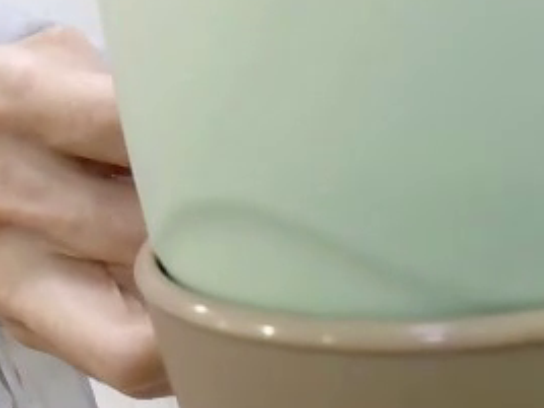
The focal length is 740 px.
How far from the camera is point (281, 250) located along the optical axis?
0.071 metres

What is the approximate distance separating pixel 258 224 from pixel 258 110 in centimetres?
1.1

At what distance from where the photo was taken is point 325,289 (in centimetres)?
6.9

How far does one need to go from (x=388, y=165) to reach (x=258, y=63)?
0.015m

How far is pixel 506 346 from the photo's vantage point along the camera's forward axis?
0.061 metres

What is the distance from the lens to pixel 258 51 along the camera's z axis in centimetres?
6.5

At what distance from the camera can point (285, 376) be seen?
0.226ft

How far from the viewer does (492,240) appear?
6.3cm

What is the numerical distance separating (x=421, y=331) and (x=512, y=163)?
0.017 m

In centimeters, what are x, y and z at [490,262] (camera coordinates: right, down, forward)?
(2.0, 0.5, 6.4)

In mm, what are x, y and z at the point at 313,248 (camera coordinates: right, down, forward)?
(4, 4, 69)

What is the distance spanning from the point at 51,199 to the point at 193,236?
0.368ft

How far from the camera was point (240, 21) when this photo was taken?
65 millimetres

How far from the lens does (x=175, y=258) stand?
82 mm

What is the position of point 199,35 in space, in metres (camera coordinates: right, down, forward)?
(-0.007, -0.016, 0.068)

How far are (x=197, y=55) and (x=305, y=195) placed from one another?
17mm

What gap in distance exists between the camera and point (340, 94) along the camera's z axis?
0.063 meters
